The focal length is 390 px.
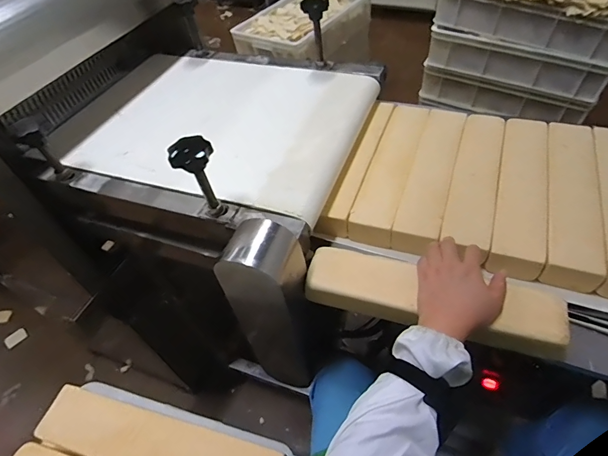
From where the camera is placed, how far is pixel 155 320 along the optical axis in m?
1.010

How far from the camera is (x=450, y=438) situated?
1093 millimetres

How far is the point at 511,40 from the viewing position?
1.293m

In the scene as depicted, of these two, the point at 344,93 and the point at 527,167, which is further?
the point at 344,93

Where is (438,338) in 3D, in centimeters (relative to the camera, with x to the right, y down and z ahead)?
(15.7, 12.9, 44.5)

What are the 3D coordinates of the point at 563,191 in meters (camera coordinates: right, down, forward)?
(0.417, -0.058, 0.605)

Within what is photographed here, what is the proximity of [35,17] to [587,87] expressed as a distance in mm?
1541

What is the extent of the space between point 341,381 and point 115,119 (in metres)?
0.697

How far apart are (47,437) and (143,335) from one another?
0.478 meters

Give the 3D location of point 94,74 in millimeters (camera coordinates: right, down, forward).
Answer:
(-519, -381, 990)

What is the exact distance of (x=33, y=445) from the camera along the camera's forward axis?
1.814 feet

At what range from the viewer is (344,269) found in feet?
1.931

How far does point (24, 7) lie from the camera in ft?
2.287

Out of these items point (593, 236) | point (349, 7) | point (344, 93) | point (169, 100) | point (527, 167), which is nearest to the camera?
point (593, 236)

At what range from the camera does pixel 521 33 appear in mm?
1263

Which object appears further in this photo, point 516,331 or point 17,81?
point 17,81

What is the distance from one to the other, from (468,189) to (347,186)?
0.212m

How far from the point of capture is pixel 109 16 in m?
0.869

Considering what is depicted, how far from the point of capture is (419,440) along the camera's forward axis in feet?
1.312

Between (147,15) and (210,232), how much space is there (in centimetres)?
63.8

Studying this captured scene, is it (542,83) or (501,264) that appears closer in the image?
(501,264)

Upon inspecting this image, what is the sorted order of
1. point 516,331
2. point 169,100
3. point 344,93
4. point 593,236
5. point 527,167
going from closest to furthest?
point 516,331 < point 593,236 < point 527,167 < point 344,93 < point 169,100

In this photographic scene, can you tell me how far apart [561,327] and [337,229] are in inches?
14.41
